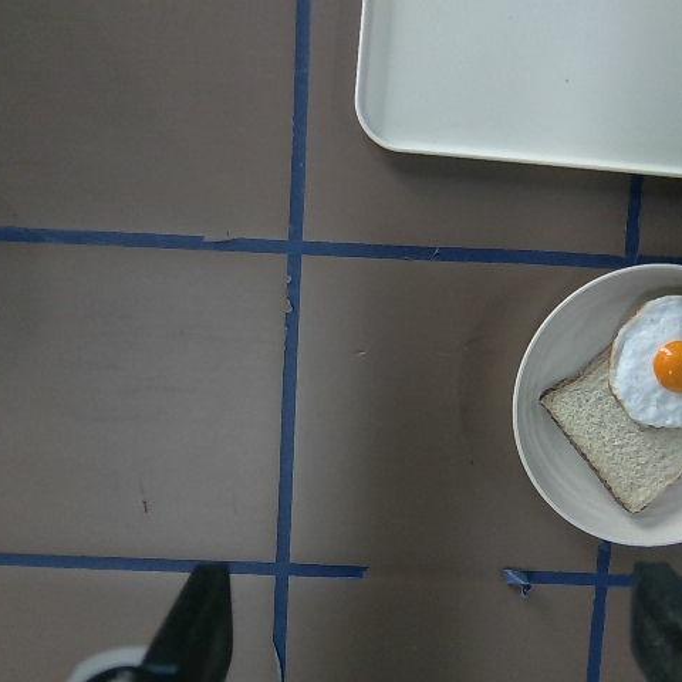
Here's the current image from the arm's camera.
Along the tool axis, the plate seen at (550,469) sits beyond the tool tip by 0.307 metres.
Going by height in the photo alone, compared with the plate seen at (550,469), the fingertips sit lower.
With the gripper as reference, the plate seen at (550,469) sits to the right.
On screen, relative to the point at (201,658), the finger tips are higher.
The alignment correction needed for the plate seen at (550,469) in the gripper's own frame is 0.114 metres to the right and 0.066 metres down.
